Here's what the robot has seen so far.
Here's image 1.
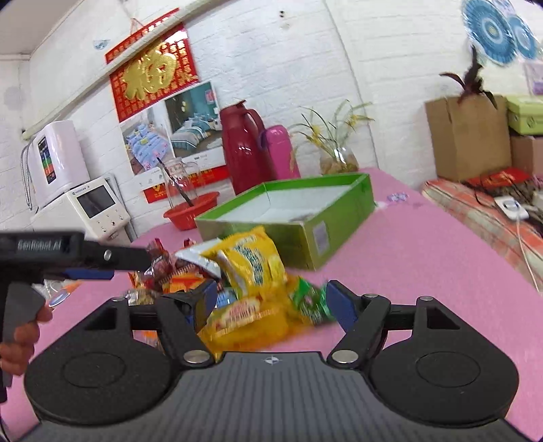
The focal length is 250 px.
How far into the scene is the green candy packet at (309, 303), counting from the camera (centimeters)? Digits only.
22.0

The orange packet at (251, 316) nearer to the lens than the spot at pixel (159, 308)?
no

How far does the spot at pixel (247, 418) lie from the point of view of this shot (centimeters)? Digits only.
3.8

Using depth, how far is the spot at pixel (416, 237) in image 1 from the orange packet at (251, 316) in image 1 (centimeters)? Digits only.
23.7

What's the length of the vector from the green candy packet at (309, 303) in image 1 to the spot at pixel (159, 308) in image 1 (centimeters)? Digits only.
16.3

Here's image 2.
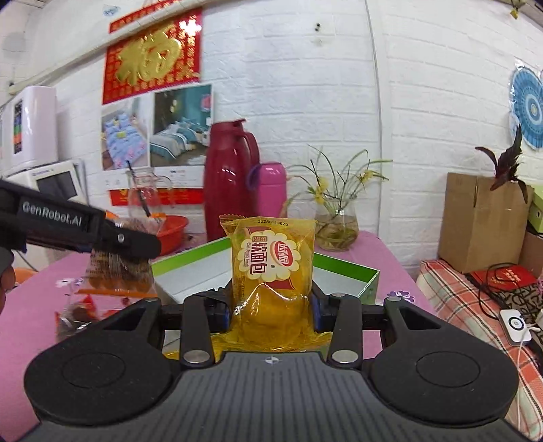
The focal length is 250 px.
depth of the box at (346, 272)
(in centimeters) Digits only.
34.1

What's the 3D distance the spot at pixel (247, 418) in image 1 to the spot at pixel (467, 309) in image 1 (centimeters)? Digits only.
22.1

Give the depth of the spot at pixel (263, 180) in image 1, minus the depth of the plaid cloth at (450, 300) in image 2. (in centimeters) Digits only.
25.3

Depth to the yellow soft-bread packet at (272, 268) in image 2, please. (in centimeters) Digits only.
11.5

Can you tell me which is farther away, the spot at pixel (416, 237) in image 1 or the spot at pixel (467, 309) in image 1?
spot at pixel (416, 237) in image 1

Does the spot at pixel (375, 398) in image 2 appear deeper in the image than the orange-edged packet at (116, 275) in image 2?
no

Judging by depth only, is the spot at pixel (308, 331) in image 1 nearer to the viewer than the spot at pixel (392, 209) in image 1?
yes

